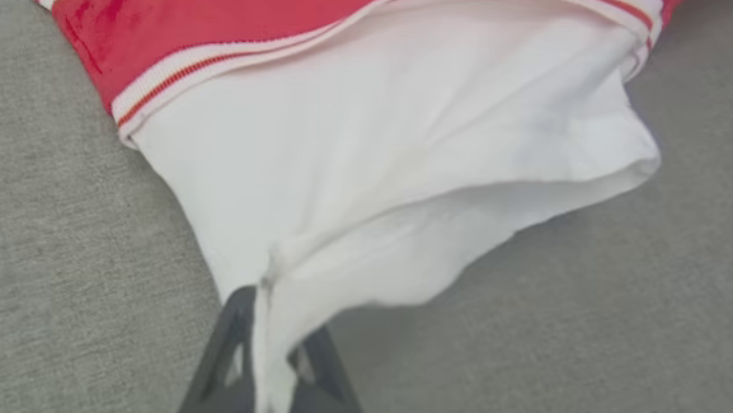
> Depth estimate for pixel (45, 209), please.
About 0.176 meters
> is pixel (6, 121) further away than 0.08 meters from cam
Yes
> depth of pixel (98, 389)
About 0.151 meters
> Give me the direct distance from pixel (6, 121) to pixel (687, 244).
About 0.220 meters
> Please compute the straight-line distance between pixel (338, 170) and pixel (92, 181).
About 0.077 meters
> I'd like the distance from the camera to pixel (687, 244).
About 0.205 meters
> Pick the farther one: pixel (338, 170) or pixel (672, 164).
Pixel (672, 164)
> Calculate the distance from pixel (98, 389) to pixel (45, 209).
About 0.059 meters
